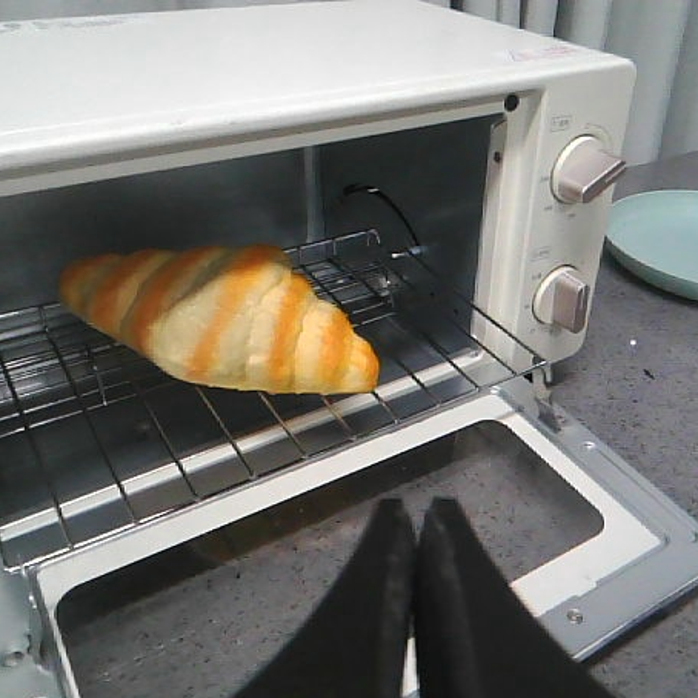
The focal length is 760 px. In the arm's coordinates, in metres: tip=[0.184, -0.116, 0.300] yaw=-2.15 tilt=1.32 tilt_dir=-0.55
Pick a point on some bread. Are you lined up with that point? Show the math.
Bread: pixel (220, 315)
Spot straight below the gripper: below the image
Gap right in the image ~ -0.090 m
Gap up in the image ~ 0.200 m
Image right, in the arm's axes = (cos(yaw), sin(yaw)) = (cos(-2.15), sin(-2.15)) = (-0.547, -0.837)
Image up, in the arm's axes = (-sin(yaw), cos(yaw)) = (0.837, -0.547)
Move = gap right * image right + gap up * image up = -0.090 * (-0.547, -0.837) + 0.200 * (0.837, -0.547) = (0.217, -0.034) m
New position = tip + move = (0.184, -0.116) + (0.217, -0.034) = (0.401, -0.150) m
Length of the move = sqrt(0.217**2 + (-0.034)**2) = 0.220 m
Lined up (within 0.02 m)? 0.220 >= 0.02, so no
